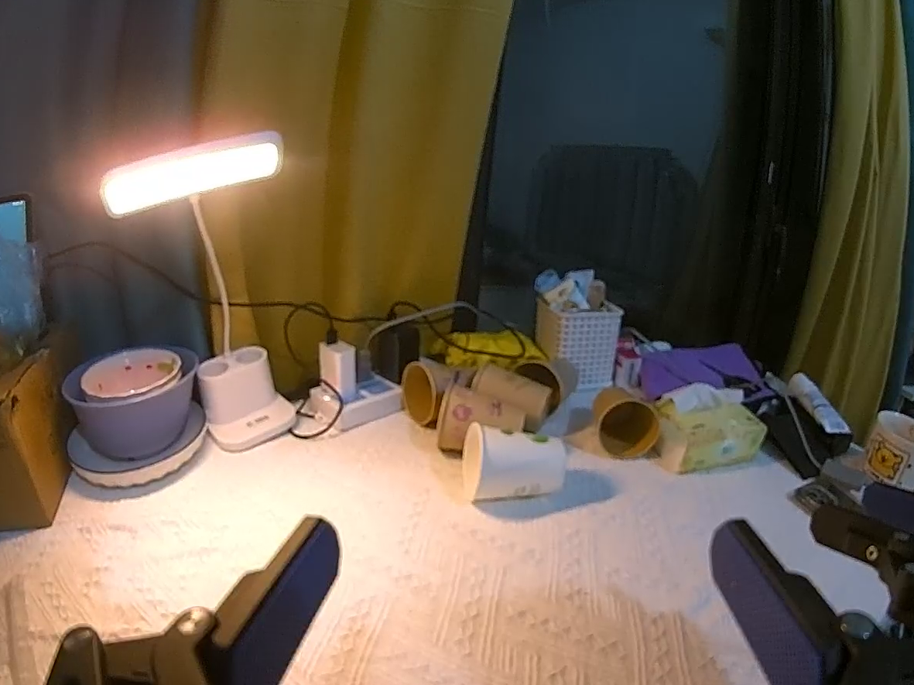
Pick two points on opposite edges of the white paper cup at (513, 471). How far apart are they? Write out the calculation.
Real size ≈ 5.8 cm
Edges: (513, 432), (513, 497)
Size in the image = 497 - 432 = 65 px
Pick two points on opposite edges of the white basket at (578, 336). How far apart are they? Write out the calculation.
Real size ≈ 11.2 cm
Edges: (537, 342), (616, 346)
Size in the image = sqrt((616 - 537)^2 + (346 - 342)^2) = 79 px
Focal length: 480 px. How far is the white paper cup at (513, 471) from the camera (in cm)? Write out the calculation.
Distance from the camera = focal length * real size / size in the image = 480 * 5.8 / 65 = 42.8 cm
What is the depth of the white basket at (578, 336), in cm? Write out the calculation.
Distance from the camera = focal length * real size / size in the image = 480 * 11.2 / 79 = 68.1 cm
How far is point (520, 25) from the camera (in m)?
0.658
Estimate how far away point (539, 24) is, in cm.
67.4
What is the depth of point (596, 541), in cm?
39.4
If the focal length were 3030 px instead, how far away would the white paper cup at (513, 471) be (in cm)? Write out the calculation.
Distance from the camera = focal length * real size / size in the image = 3030 * 5.8 / 65 = 270.4 cm
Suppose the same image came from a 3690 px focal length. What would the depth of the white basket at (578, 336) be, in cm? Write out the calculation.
Distance from the camera = focal length * real size / size in the image = 3690 * 11.2 / 79 = 523.1 cm
